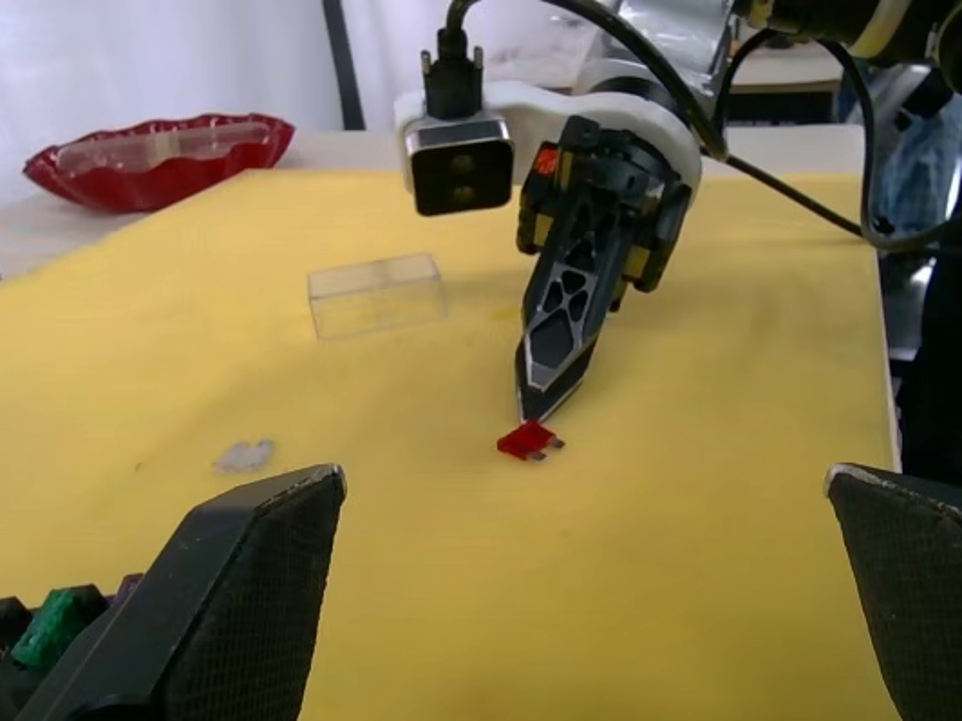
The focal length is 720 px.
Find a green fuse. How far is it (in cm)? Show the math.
Position in the image: (53, 624)
Edges: (25, 664), (74, 600)
Apparent span = sqrt((74 - 25)**2 + (664 - 600)**2) = 81 px
Actual span ~ 1.8 cm
Depth = focal length * actual span / apparent span = 720 * 1.8 / 81 = 16.0 cm
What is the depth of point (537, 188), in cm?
29.1
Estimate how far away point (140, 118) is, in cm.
89.9
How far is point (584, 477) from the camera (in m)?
0.235
